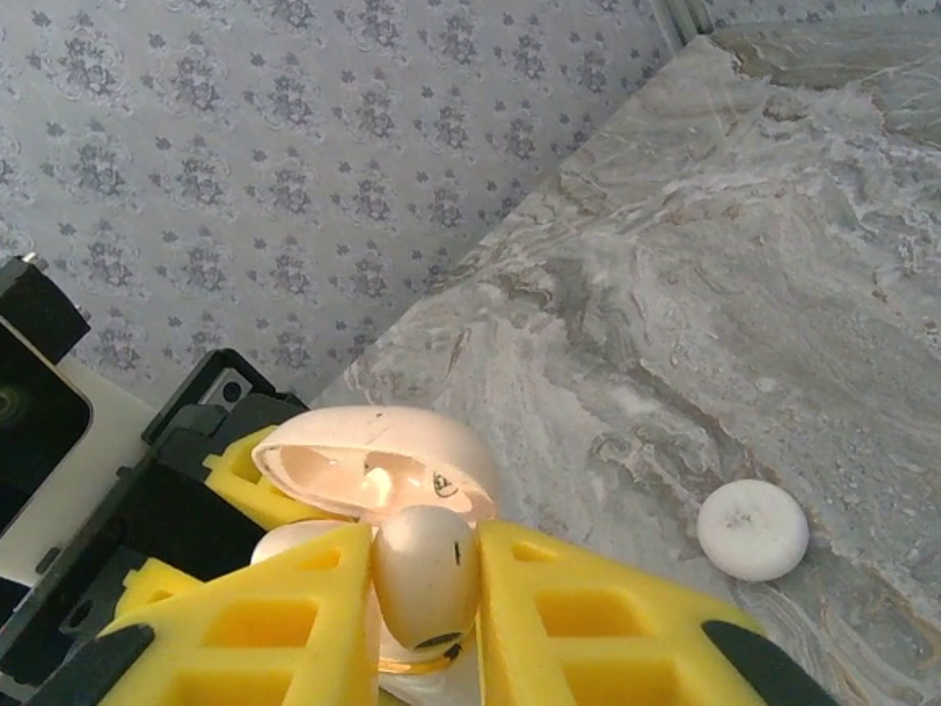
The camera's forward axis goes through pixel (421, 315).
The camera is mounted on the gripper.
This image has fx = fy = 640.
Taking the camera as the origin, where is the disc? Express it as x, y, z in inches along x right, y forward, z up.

6.2, 11.9, -4.1

